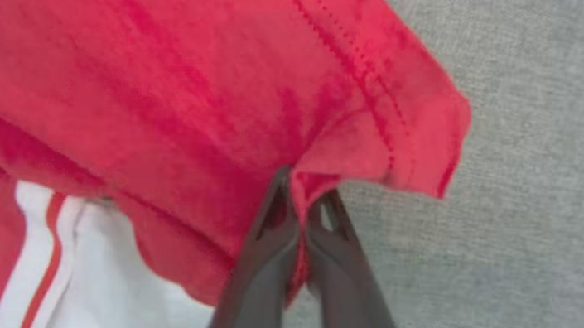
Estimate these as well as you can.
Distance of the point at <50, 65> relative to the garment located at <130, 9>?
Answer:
~26 millimeters.
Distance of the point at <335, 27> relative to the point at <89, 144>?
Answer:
~72 millimeters.
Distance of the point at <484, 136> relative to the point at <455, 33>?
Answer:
~31 millimeters.
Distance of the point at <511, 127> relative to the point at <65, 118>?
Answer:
~126 millimeters.
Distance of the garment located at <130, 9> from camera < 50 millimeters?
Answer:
No.
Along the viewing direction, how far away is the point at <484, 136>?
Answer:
~120 millimeters.
